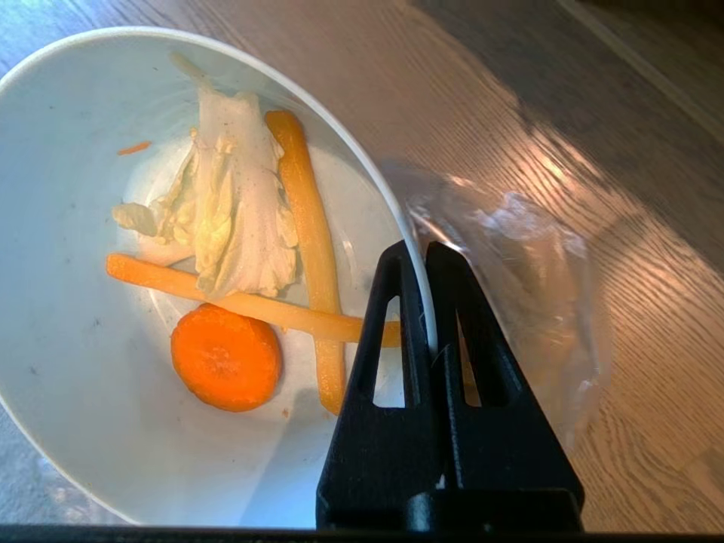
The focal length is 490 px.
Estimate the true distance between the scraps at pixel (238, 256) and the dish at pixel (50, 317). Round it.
2 inches
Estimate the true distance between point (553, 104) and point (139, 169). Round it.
18 inches
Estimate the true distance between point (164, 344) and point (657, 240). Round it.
18 inches
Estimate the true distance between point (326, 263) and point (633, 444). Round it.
18 inches
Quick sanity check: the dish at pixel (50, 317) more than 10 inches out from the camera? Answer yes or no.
no
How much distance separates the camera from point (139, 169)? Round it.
6 inches
